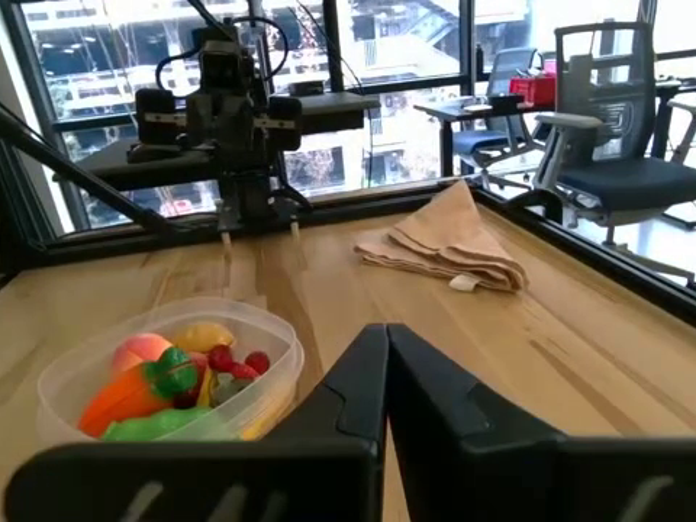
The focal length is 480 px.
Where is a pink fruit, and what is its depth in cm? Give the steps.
Position in the image: (144, 347)
Edges: (112, 359), (166, 340)
Apparent span = sqrt((166 - 112)^2 + (359 - 340)^2) = 57 px
Real span ≈ 4.1 cm
Distance from the camera = focal length * real span / apparent span = 480 * 4.1 / 57 = 34.5 cm
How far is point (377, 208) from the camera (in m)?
0.761
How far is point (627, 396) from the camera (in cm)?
32.9
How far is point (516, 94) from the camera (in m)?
2.595
